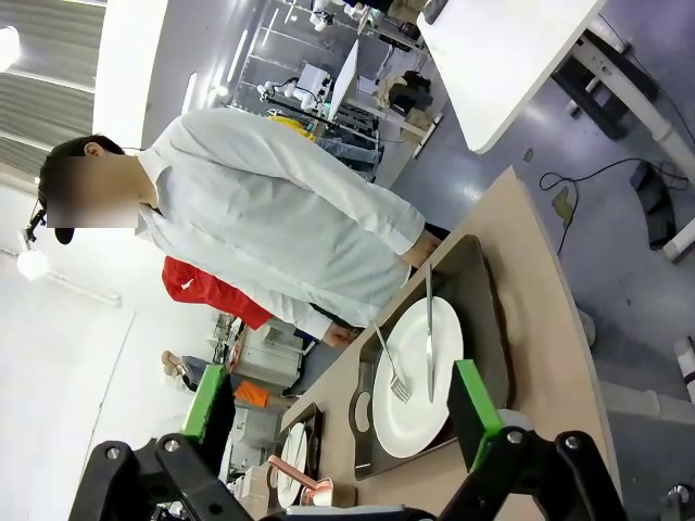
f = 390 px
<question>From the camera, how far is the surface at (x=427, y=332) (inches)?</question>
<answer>~23.5 in</answer>
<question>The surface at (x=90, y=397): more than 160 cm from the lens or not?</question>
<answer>yes</answer>
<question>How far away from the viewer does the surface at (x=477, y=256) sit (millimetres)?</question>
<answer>~557 mm</answer>
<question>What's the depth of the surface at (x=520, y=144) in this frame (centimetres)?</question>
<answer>~196.4 cm</answer>
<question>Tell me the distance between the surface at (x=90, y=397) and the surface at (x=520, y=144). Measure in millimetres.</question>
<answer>~4986 mm</answer>
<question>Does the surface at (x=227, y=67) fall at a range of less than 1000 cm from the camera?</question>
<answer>yes</answer>
